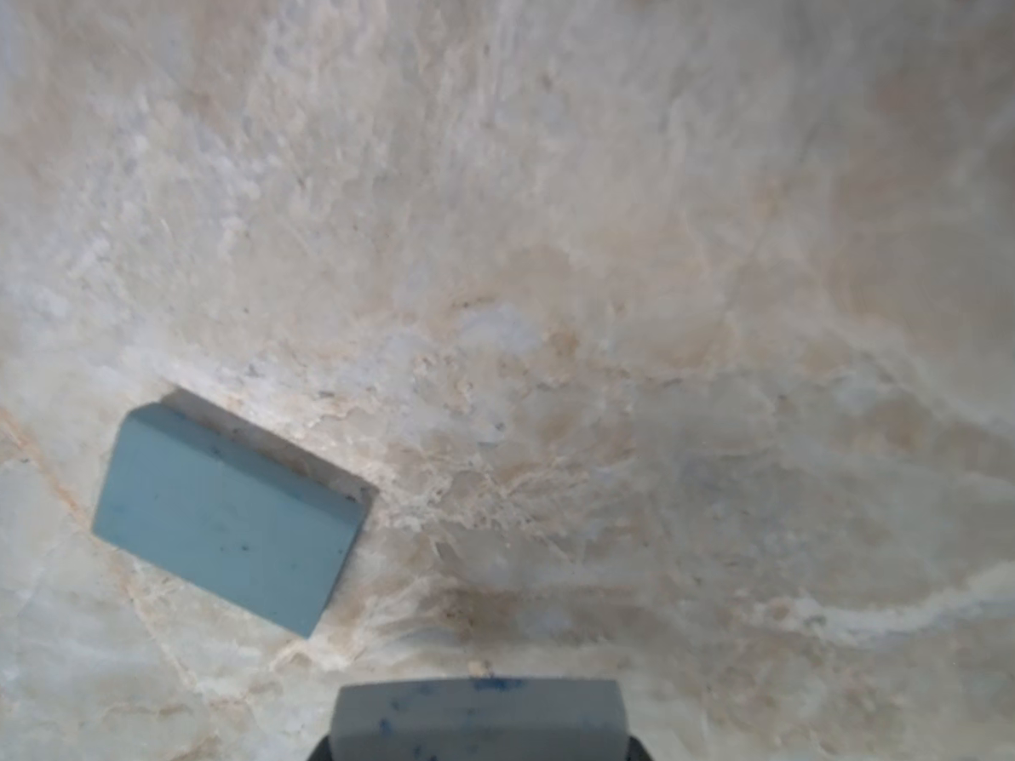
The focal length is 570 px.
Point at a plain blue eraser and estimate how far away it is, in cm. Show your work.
Pixel: (231, 515)
Edge pixels: (111, 461), (339, 573)
Size in the image = sqrt((339 - 111)^2 + (573 - 461)^2) = 254 px
Physical size: about 4.3 cm
Distance = focal length * physical size / size in the image = 570 * 4.3 / 254 = 9.6 cm
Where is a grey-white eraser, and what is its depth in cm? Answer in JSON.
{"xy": [473, 728], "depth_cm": 8.1}
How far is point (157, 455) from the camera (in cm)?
9.9
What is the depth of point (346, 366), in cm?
10.2
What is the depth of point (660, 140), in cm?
9.0
